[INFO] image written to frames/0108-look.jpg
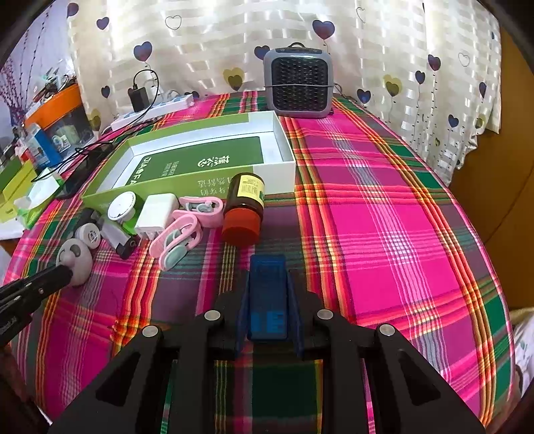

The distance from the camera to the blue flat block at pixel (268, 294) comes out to 4 in.
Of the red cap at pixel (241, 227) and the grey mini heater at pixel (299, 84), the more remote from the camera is the grey mini heater.
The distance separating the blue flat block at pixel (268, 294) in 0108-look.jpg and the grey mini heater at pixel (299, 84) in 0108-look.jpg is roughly 13 in.
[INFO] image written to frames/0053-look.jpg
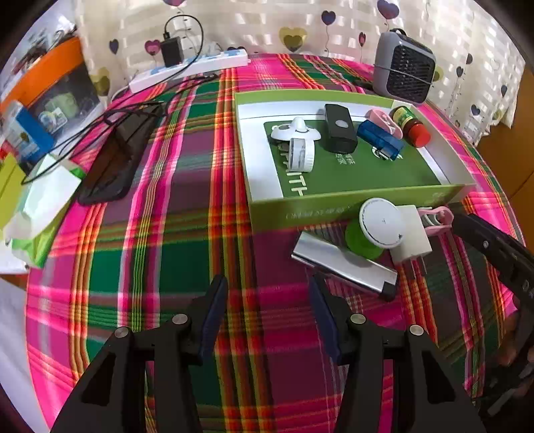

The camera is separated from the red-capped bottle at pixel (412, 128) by 7 in.
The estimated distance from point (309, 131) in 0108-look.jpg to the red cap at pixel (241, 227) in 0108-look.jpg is 9 in.
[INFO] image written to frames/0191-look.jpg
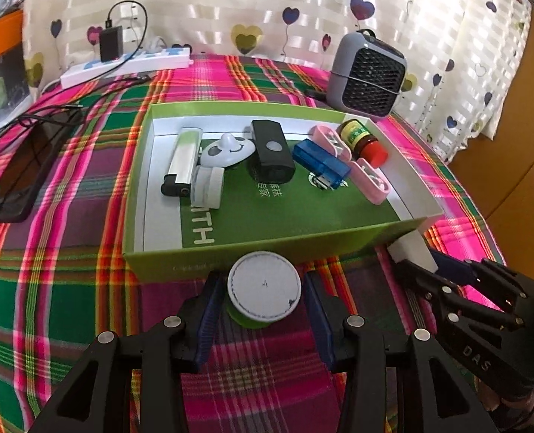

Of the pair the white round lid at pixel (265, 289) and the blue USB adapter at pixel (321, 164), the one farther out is the blue USB adapter.
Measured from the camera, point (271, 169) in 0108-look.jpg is 7 in away.
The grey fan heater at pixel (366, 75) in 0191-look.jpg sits 10 in from the camera.
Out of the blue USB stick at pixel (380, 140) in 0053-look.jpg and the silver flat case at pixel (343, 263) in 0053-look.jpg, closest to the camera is the silver flat case.
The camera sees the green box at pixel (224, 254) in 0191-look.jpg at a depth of 4 in.
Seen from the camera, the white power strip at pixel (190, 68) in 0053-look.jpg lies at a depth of 12 in.
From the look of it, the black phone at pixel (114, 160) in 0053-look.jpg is 7 in from the camera.
